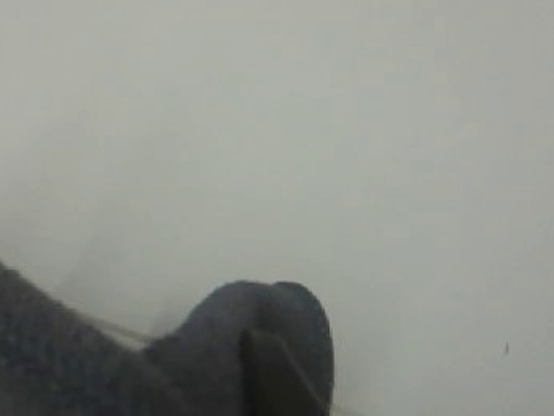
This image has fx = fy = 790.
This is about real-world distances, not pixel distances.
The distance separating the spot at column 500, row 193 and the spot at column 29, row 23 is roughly 18.0 inches.
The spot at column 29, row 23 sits 29.1 inches from the camera.
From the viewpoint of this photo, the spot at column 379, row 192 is 26.8 inches away.
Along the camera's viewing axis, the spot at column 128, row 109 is 27.4 inches out.
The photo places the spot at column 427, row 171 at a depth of 27.5 inches.
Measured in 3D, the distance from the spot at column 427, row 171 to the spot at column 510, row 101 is 5.1 inches.
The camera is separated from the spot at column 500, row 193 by 27.4 inches.
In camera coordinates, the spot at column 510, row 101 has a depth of 30.1 inches.
